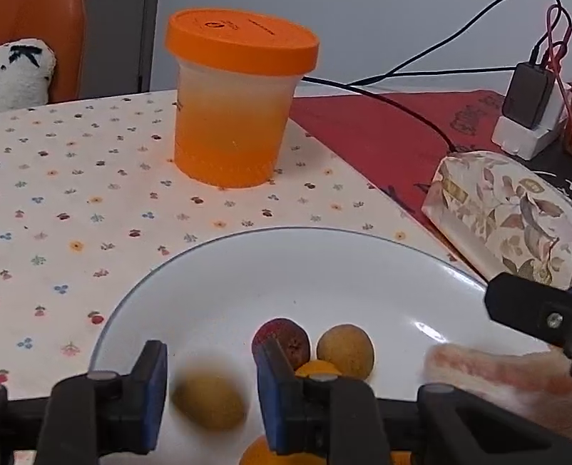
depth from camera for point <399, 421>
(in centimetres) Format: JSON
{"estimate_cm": 9.8}
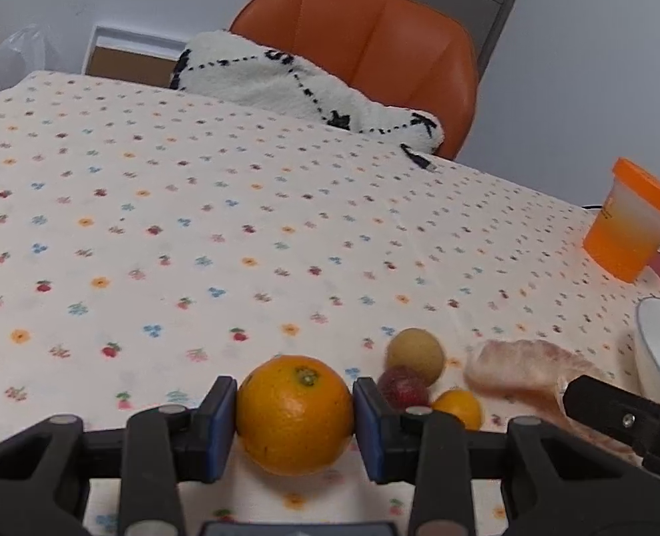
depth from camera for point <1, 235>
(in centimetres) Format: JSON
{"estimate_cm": 19.7}
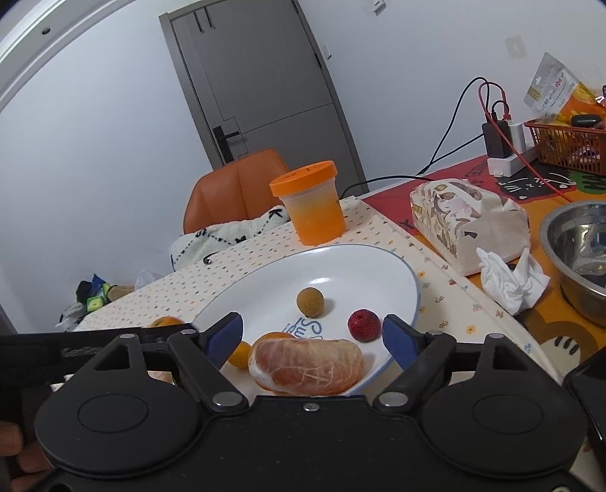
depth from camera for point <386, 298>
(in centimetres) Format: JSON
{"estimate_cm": 21.6}
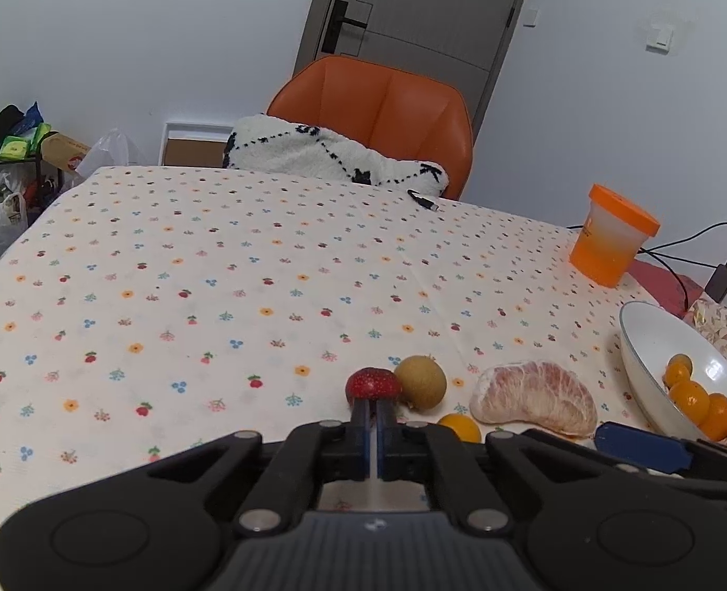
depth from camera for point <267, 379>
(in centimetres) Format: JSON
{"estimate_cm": 18.1}
